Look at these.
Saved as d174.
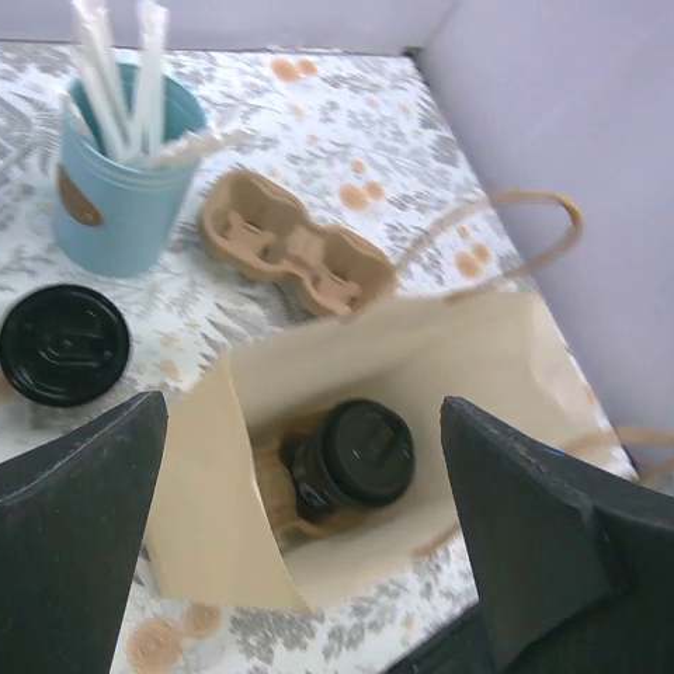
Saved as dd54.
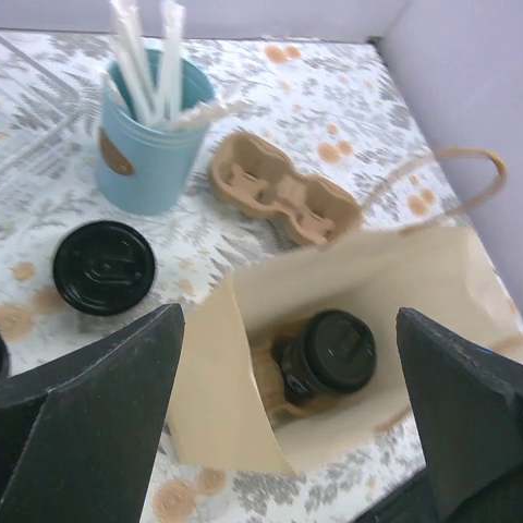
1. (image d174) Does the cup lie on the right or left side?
left
